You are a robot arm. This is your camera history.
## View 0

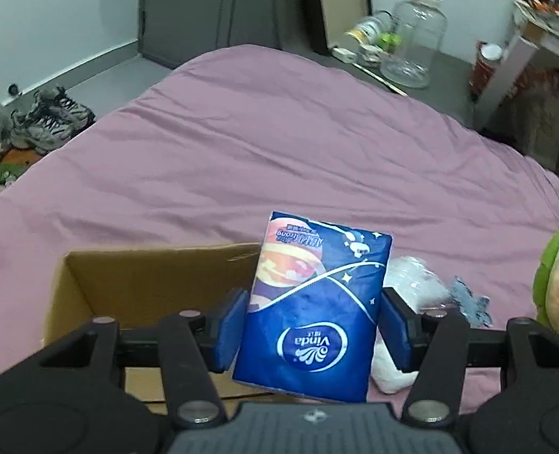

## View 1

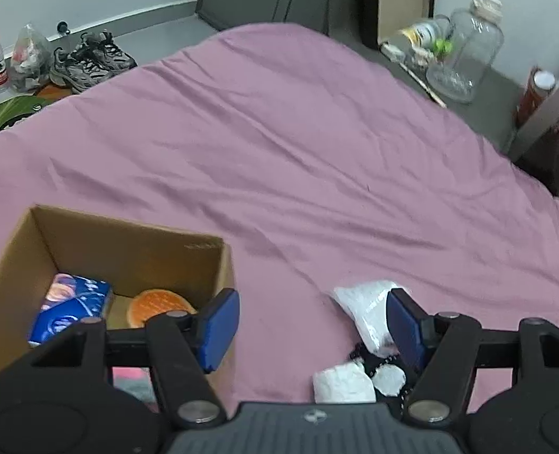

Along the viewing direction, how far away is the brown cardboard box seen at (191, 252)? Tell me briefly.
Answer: About 26.5 centimetres from the camera.
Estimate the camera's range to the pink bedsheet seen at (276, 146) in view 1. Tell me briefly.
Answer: Roughly 45.7 centimetres.
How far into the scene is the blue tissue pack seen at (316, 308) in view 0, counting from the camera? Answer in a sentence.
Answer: It's about 13.6 centimetres away.
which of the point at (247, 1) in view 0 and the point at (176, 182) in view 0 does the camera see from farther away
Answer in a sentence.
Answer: The point at (247, 1) in view 0 is more distant.
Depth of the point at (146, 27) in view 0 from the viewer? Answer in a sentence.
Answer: It's about 150.6 centimetres away.
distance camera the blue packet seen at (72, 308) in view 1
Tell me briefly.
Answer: Maybe 27.2 centimetres.
